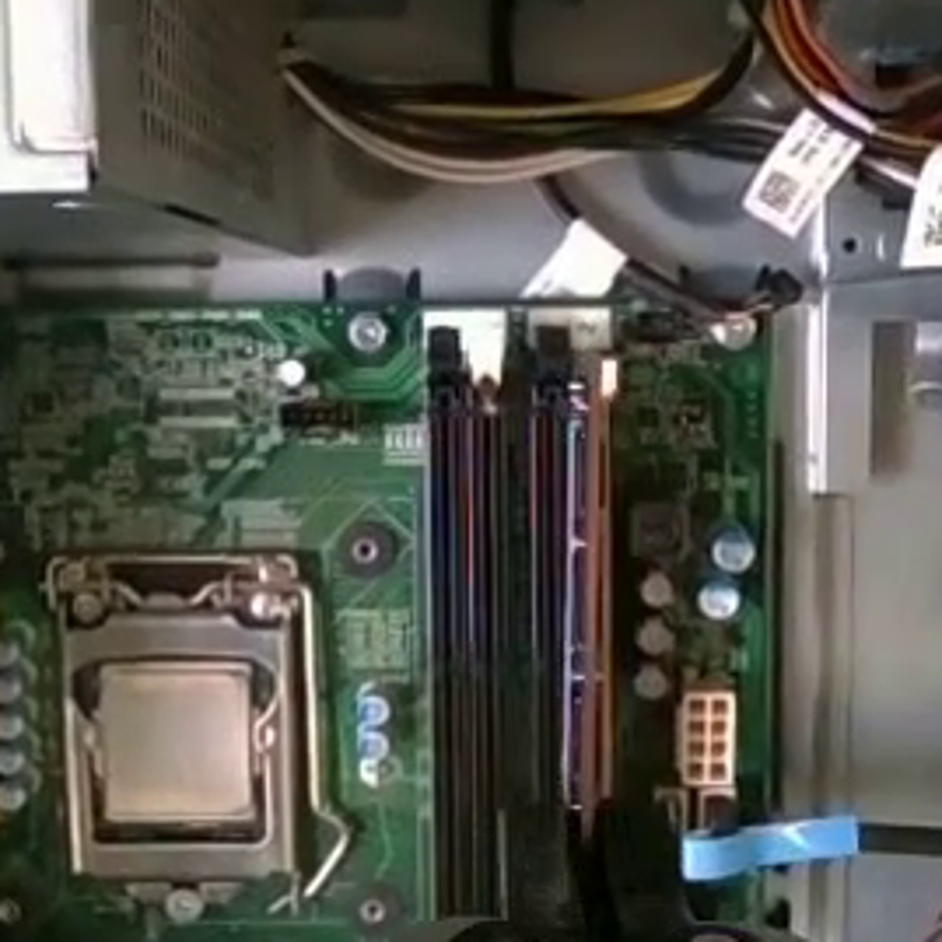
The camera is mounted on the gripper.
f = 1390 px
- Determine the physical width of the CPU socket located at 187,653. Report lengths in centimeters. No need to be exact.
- Roughly 5 cm.
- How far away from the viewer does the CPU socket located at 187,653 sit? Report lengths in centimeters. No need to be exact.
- 28 cm or so.
